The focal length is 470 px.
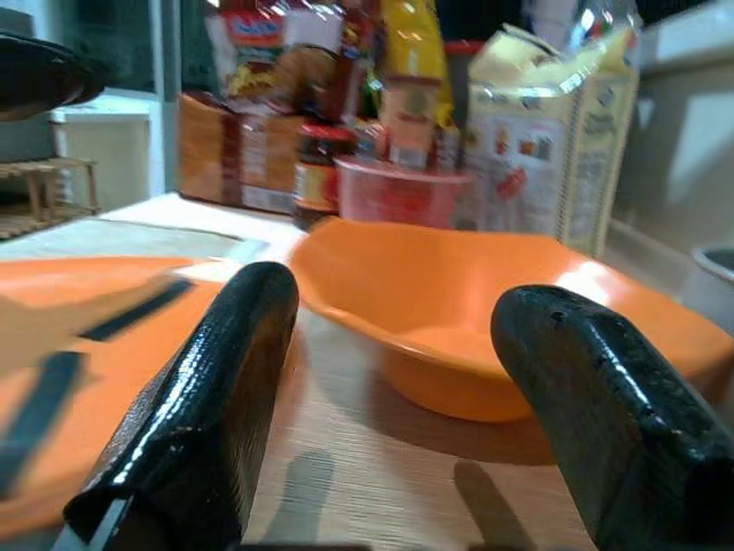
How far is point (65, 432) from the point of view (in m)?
0.177

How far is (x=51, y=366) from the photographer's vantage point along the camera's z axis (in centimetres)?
21.6

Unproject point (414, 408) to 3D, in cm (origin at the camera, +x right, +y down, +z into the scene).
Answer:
(1.9, 6.4, 21.7)

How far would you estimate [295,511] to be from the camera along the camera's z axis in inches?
6.28

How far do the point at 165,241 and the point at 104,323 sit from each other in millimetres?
176

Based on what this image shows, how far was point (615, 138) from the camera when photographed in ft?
1.416

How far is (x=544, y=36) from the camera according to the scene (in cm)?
63.6

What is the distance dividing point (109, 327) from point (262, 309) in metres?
0.214

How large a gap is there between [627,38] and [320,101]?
0.308 meters

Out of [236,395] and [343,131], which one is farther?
[343,131]

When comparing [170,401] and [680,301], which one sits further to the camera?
[680,301]

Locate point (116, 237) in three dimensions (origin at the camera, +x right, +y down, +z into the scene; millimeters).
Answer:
(-233, -31, 413)

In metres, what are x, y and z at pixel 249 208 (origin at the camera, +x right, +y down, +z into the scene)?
(-0.156, -0.080, 0.578)

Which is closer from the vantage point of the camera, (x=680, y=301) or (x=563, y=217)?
(x=680, y=301)

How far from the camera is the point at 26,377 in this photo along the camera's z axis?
0.681 feet

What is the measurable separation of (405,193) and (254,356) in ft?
1.117

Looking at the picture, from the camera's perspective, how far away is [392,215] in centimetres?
41.1

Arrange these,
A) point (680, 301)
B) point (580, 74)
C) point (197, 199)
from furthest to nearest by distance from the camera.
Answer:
point (197, 199) → point (580, 74) → point (680, 301)

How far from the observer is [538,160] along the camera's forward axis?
43.7 centimetres

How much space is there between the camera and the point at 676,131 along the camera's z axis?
1.563 ft

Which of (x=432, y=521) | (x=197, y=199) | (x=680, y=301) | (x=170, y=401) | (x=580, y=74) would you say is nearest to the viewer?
(x=170, y=401)

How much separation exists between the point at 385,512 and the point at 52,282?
0.834 ft

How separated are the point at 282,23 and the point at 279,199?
194mm
